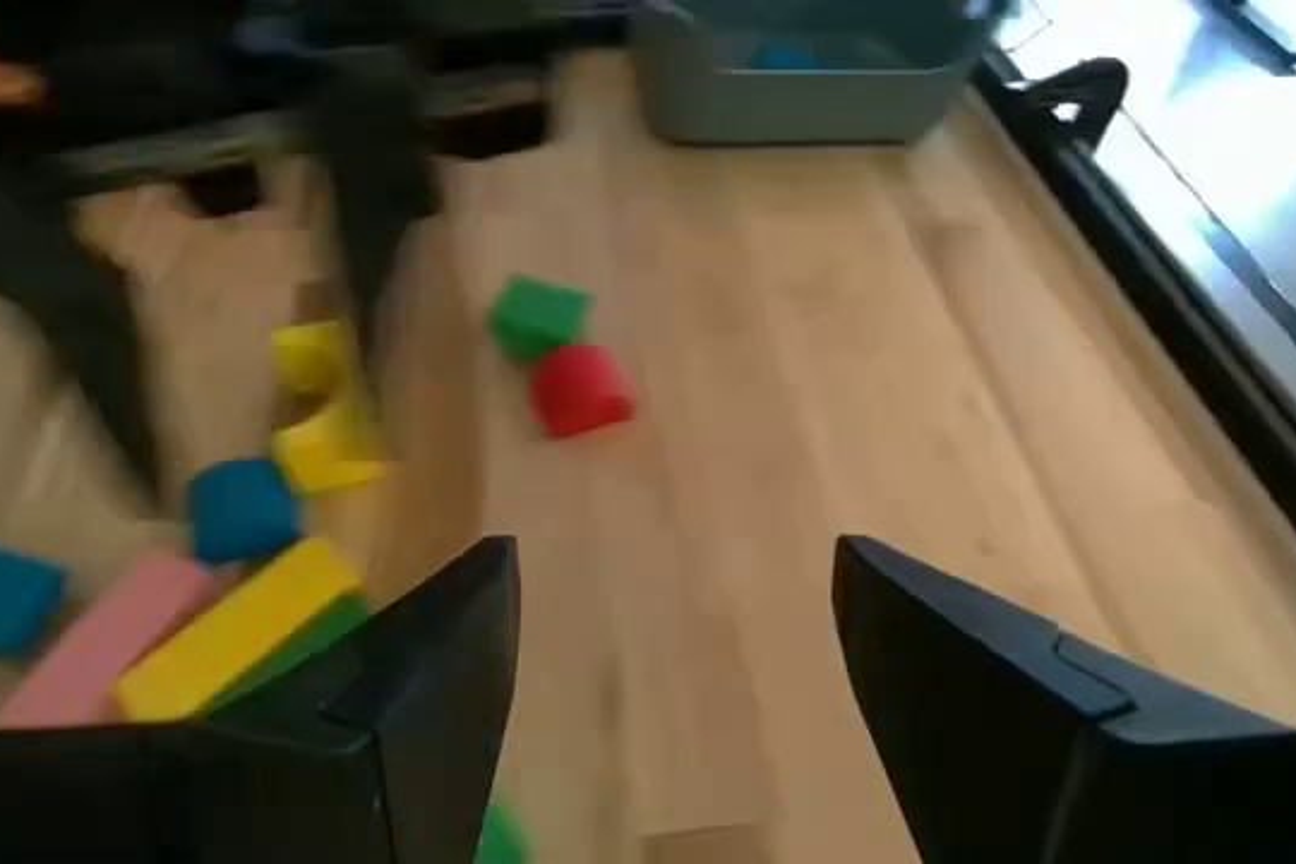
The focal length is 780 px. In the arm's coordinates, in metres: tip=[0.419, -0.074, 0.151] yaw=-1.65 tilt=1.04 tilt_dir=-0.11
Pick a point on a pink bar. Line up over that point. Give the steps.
Pink bar: pixel (162, 591)
Where the gripper would land: (619, 829)
Gap right in the picture ≈ -0.153 m
Gap up in the picture ≈ 0.066 m
Picture right, in the arm's axes = (cos(yaw), sin(yaw)) = (cos(-1.65), sin(-1.65)) = (-0.079, -0.997)
Picture up, in the arm's axes = (-sin(yaw), cos(yaw)) = (0.997, -0.079)
Move = gap right * picture right + gap up * picture up = -0.153 * (-0.079, -0.997) + 0.066 * (0.997, -0.079) = (0.078, 0.147) m
Goal = tip + move = (0.419, -0.074) + (0.078, 0.147) = (0.497, 0.073) m
Length of the move = sqrt(0.078^2 + 0.147^2) = 0.166 m
Lined up before the move (within 0.02 m)? 0.166 >= 0.02, so no
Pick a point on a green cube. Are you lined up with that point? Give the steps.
Green cube: pixel (541, 310)
Where the gripper would land: (619, 829)
Gap right in the picture ≈ -0.035 m
Gap up in the picture ≈ 0.196 m
Picture right, in the arm's axes = (cos(yaw), sin(yaw)) = (cos(-1.65), sin(-1.65)) = (-0.079, -0.997)
Picture up, in the arm's axes = (-sin(yaw), cos(yaw)) = (0.997, -0.079)
Move = gap right * picture right + gap up * picture up = -0.035 * (-0.079, -0.997) + 0.196 * (0.997, -0.079) = (0.198, 0.019) m
Goal = tip + move = (0.419, -0.074) + (0.198, 0.019) = (0.617, -0.055) m
Length of the move = sqrt(0.198^2 + 0.019^2) = 0.199 m
Lined up (within 0.02 m)? 0.199 >= 0.02, so no
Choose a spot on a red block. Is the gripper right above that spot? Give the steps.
Red block: pixel (584, 399)
Where the gripper would land: (619, 829)
Gap right in the picture ≈ -0.015 m
Gap up in the picture ≈ 0.151 m
Picture right, in the arm's axes = (cos(yaw), sin(yaw)) = (cos(-1.65), sin(-1.65)) = (-0.079, -0.997)
Picture up, in the arm's axes = (-sin(yaw), cos(yaw)) = (0.997, -0.079)
Move = gap right * picture right + gap up * picture up = -0.015 * (-0.079, -0.997) + 0.151 * (0.997, -0.079) = (0.152, 0.003) m
Goal = tip + move = (0.419, -0.074) + (0.152, 0.003) = (0.571, -0.071) m
Length of the move = sqrt(0.152^2 + 0.003^2) = 0.152 m
Lined up (within 0.02 m)? 0.152 >= 0.02, so no
